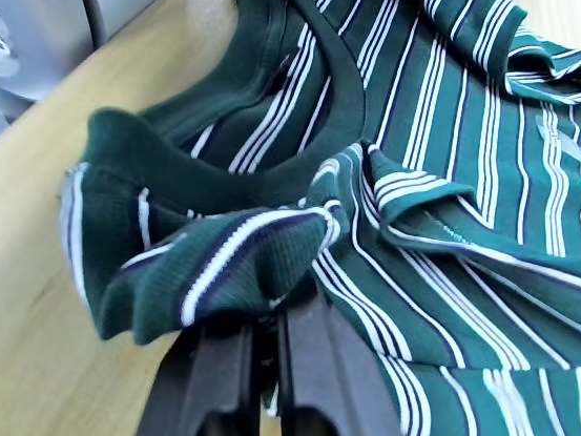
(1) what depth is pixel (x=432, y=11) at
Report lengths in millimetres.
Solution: Around 194 mm.
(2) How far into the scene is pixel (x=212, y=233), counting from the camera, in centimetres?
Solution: Estimated at 6.6 cm.
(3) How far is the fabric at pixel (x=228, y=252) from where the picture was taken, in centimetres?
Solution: About 6.4 cm.
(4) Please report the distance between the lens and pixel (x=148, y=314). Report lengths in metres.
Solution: The depth is 0.062 m.
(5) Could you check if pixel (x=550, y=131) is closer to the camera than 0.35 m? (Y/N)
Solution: Y
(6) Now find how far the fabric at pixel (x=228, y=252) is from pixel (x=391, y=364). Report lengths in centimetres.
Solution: I get 6.7 cm.
